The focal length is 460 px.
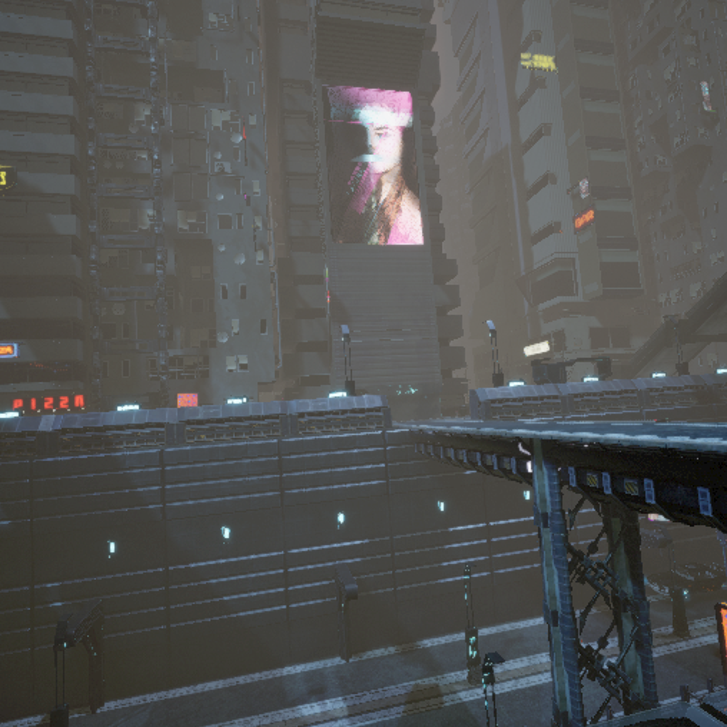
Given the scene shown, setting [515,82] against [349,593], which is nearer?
[349,593]

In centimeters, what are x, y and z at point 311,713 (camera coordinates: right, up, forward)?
(-230, -1561, 2013)

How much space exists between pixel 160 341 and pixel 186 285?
876cm

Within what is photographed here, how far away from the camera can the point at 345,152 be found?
5908cm

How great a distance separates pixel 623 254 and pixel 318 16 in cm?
3958

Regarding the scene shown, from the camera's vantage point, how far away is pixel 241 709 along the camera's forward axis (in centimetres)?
2078

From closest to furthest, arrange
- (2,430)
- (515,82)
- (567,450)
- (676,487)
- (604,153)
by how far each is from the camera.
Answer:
(676,487), (567,450), (2,430), (604,153), (515,82)

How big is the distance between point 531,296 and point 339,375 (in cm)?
3368

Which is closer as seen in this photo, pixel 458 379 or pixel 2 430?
pixel 2 430

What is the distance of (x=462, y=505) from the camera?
2722 centimetres

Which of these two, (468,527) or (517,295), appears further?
(517,295)

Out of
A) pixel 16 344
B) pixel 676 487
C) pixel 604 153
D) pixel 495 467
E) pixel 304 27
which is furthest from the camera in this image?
pixel 604 153

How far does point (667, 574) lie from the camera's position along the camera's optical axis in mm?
28230

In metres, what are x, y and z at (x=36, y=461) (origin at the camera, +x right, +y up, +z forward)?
(-16.03, -4.85, 22.73)

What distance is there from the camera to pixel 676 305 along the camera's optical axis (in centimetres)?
6080

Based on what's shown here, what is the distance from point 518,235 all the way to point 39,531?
2305 inches

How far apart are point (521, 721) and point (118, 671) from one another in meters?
19.1

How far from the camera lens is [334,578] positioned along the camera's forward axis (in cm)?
2518

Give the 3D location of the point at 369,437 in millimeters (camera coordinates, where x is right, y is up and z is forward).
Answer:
(408, -4287, 26322)

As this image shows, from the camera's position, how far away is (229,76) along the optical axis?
40.3 metres

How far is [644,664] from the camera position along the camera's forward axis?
1378 cm

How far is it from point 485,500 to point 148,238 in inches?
1212

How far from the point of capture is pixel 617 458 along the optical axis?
10.8 metres
